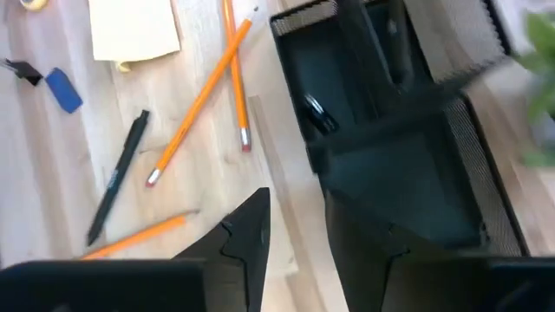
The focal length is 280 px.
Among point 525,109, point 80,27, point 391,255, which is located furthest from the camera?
point 80,27

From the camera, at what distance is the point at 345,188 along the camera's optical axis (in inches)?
9.07

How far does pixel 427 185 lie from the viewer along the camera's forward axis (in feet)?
0.711

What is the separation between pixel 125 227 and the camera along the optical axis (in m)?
0.275

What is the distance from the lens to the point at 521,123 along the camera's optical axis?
205mm

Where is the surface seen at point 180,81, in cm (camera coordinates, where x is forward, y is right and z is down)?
(27.4, -9.2, -7.0)

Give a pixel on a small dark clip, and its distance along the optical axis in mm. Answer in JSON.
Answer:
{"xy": [316, 113], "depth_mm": 237}

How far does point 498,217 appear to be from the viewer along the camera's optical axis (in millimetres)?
205

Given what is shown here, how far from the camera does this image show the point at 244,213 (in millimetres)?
81

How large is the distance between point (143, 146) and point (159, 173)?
33 millimetres

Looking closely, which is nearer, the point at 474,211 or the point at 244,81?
the point at 474,211

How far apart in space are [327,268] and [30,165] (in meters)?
0.331

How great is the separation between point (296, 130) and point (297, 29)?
87 mm

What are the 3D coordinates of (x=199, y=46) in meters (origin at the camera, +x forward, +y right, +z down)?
(0.272, -0.074, -0.104)

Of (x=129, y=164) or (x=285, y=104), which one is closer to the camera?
(x=285, y=104)

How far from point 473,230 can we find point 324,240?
110 millimetres

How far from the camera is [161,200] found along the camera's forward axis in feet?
0.881

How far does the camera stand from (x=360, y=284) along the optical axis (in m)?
0.076
